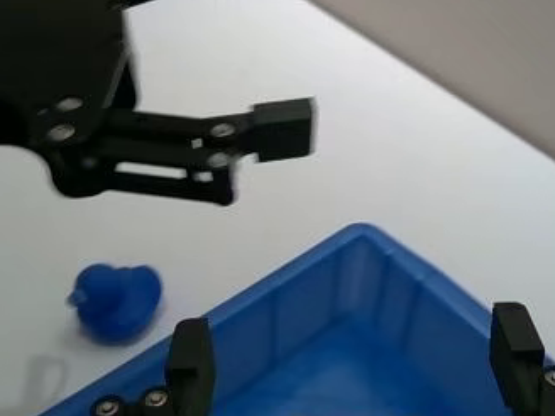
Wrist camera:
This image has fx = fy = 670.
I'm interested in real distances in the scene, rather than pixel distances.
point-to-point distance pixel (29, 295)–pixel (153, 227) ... 91 mm.
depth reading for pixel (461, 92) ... 611 mm.
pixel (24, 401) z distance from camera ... 386 mm.
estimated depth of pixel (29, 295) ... 440 mm.
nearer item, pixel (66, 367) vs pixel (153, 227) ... Pixel (66, 367).
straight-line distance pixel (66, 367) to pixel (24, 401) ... 28 mm.
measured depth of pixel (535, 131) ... 556 mm.
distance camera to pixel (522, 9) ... 520 mm.
